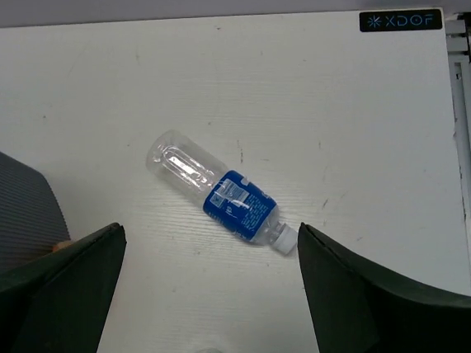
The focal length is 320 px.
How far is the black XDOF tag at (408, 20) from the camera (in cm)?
43.3
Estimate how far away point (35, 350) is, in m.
0.08
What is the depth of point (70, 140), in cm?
48.8
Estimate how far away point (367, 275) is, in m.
0.09
